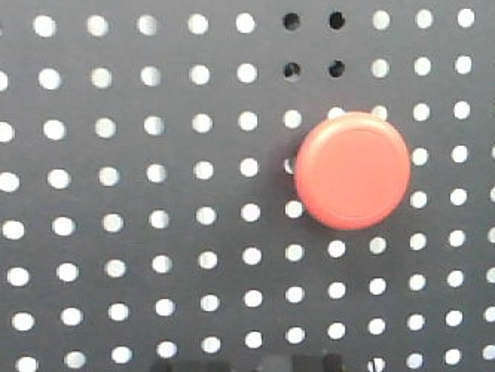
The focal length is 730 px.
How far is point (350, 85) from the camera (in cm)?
25.5
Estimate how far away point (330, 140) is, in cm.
23.8
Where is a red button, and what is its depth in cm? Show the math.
Location: (353, 164)
Opposite edges: (352, 113), (352, 228)
Apparent span = 228 − 113 = 115 px
Real span ≈ 3.9 cm
Depth = focal length × real span / apparent span = 730 × 3.9 / 115 = 24.8 cm
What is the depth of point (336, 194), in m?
0.243
